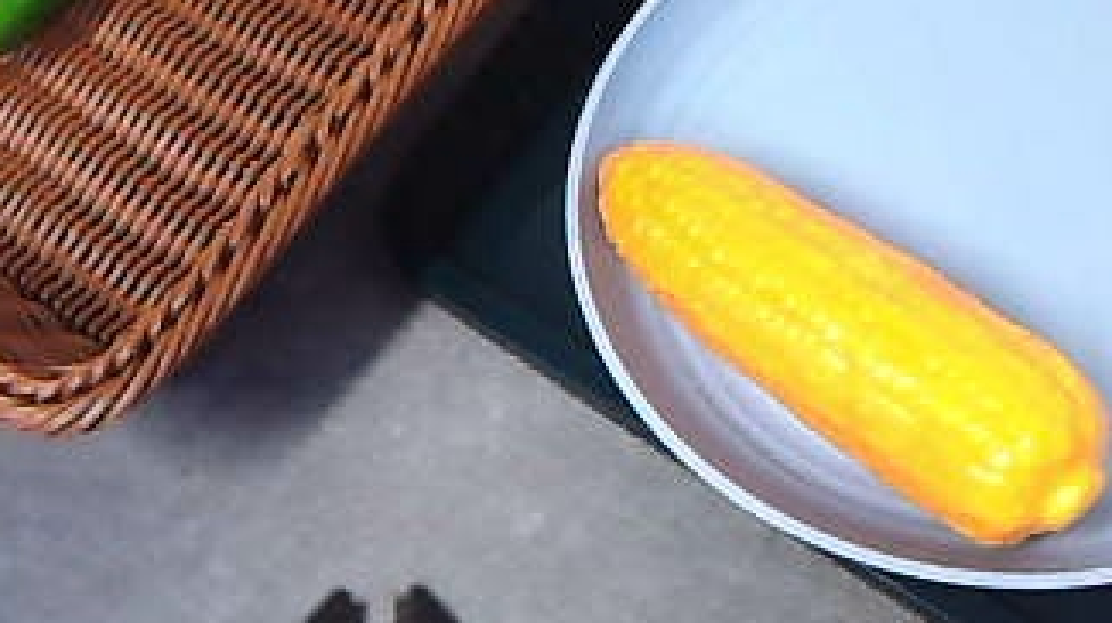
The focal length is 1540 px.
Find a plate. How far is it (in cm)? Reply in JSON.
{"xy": [1079, 70], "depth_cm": 39.4}
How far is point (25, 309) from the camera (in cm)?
44.0
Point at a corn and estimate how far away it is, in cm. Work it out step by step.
Pixel: (935, 388)
Edge pixels: (599, 179), (1095, 495)
Apparent size = sqrt((1095 - 599)^2 + (495 - 179)^2) = 588 px
Actual size: about 13.3 cm
Depth = focal length * actual size / apparent size = 1540 * 13.3 / 588 = 34.8 cm
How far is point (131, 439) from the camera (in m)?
0.432
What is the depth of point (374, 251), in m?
0.439
